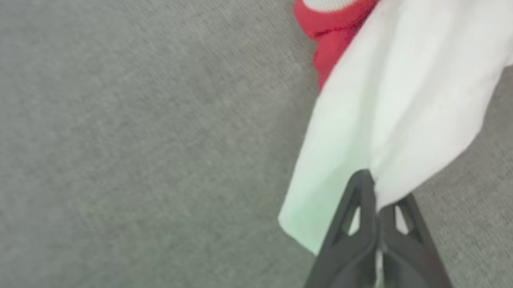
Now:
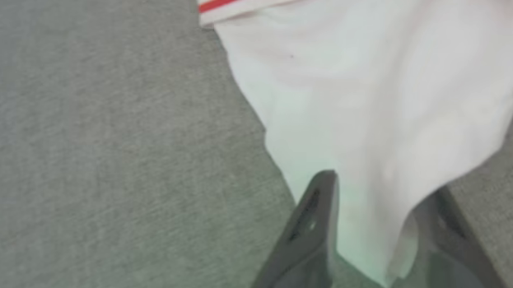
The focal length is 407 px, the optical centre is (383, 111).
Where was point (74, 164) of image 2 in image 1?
out of view
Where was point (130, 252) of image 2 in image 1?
out of view
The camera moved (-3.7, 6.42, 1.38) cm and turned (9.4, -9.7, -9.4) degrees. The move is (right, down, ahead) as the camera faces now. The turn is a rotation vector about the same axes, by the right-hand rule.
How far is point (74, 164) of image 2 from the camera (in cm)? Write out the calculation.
Match in image 1: out of view, so can't triangulate
Depth by eye: about 15.3 cm
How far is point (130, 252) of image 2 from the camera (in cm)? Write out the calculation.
Match in image 1: out of view, so can't triangulate
Depth by eye: about 13.4 cm
